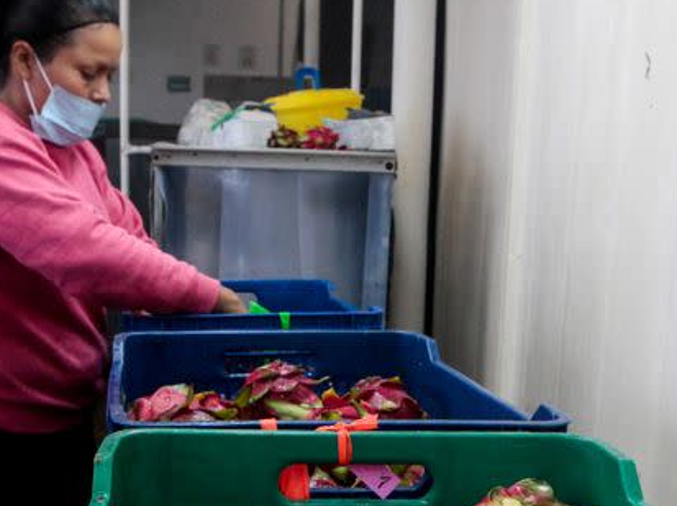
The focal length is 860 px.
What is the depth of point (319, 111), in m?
2.543
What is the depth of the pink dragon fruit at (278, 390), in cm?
124.0
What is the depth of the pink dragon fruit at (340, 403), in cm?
123.4
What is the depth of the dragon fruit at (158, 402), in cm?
117.6
